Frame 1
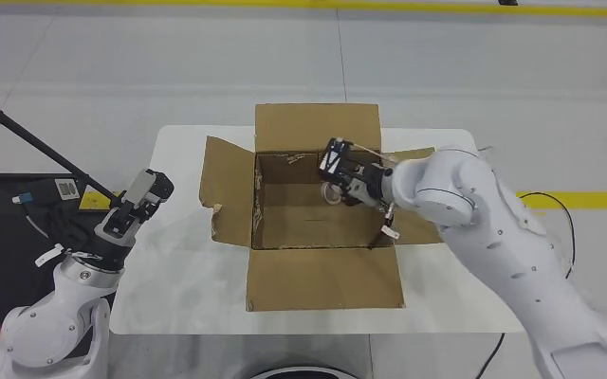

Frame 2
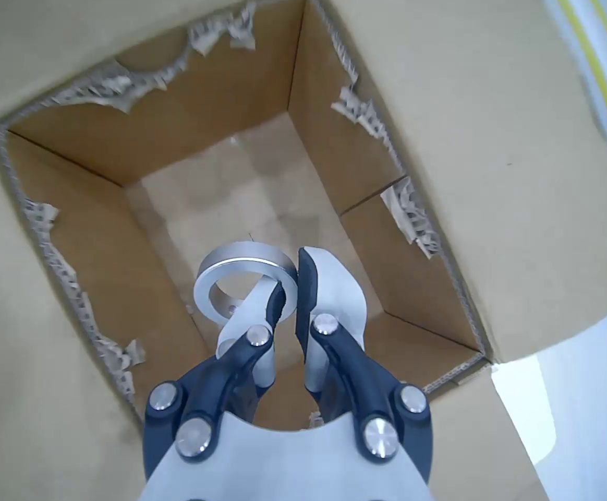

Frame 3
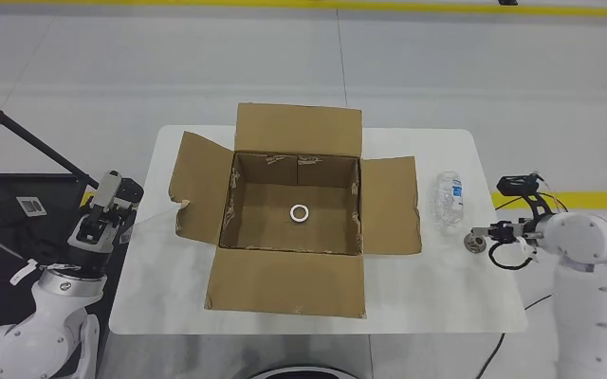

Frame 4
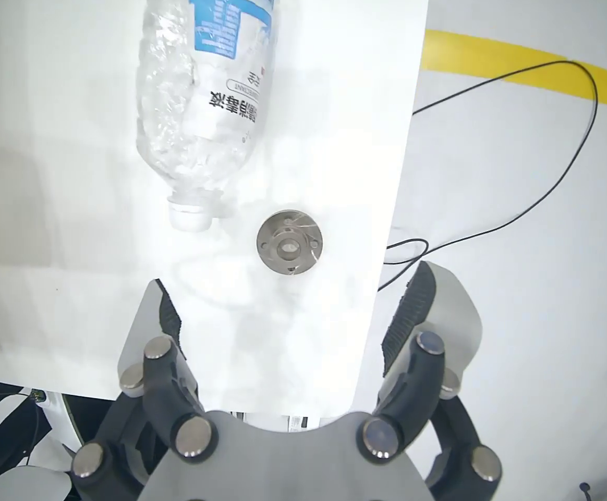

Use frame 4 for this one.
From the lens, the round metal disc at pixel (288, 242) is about 8.4 inches away.
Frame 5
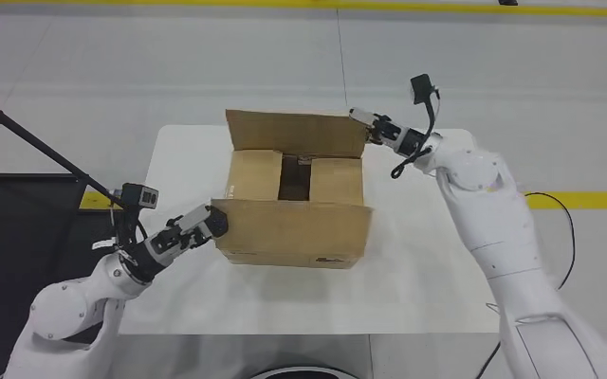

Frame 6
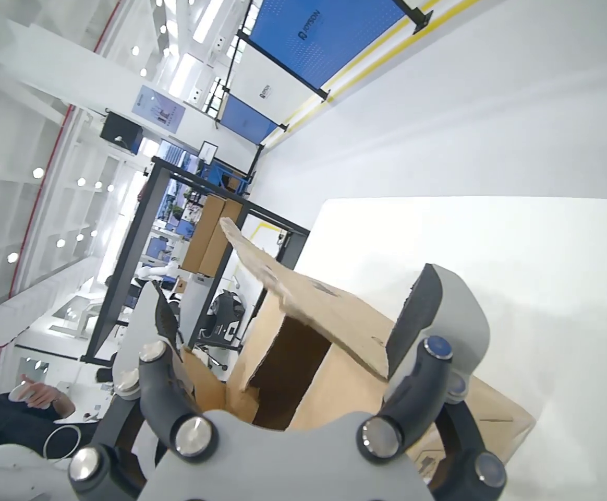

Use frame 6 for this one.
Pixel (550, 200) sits 10.3 inches from the camera.
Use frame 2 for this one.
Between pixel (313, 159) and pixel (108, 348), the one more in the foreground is pixel (108, 348).
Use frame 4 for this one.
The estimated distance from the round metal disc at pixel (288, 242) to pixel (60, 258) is 8.8 inches.
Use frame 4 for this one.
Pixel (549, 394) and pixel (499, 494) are 28.7 inches apart.
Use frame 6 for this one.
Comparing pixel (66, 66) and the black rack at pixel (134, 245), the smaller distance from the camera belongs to the black rack at pixel (134, 245).
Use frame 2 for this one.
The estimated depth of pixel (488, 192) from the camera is 6.7 inches.
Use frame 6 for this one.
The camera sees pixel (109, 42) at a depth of 128.4 inches.
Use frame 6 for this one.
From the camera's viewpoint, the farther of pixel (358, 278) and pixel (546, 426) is pixel (358, 278).
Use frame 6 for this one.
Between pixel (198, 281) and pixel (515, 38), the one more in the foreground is pixel (198, 281).
